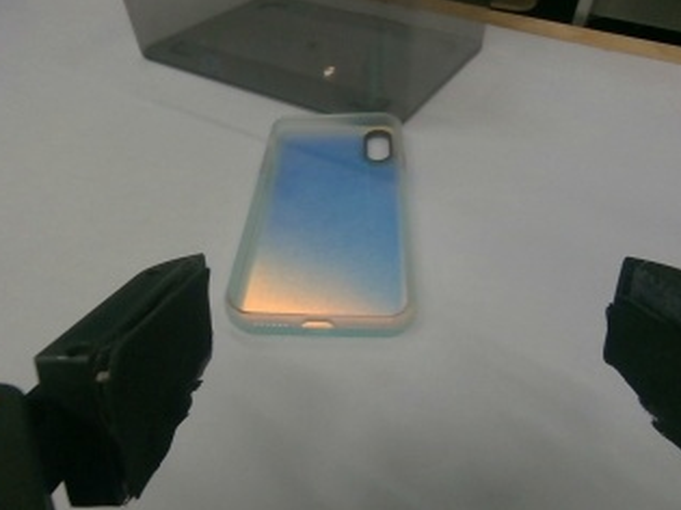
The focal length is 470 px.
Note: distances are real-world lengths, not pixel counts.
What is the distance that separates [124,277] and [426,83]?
0.690ft

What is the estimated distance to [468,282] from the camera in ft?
0.653

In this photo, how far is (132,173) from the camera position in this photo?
256mm

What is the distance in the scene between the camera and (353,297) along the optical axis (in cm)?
19.4

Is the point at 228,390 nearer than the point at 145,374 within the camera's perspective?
No

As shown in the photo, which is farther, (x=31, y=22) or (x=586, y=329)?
(x=31, y=22)

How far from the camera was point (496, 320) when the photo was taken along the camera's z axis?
18.5 centimetres

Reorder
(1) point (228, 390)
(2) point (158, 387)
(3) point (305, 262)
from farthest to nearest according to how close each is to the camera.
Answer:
(3) point (305, 262) → (1) point (228, 390) → (2) point (158, 387)

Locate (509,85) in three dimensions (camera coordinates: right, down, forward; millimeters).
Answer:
(118, -118, 322)

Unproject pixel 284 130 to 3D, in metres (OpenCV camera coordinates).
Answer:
(-0.033, -0.075, 0.285)

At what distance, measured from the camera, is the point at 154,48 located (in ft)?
1.175

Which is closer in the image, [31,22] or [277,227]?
[277,227]

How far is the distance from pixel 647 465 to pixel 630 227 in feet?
0.384

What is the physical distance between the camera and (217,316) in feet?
0.625

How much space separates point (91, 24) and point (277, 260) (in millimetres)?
341

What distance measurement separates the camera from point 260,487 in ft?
0.473

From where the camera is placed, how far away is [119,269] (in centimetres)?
20.8

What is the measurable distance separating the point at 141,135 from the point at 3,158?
2.92 inches

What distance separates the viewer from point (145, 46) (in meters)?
0.357

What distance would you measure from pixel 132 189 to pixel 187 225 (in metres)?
0.045

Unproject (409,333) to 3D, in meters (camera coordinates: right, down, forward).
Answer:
(0.027, 0.031, 0.182)

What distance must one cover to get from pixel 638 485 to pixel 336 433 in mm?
96

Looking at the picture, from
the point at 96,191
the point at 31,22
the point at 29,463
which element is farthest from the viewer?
the point at 31,22
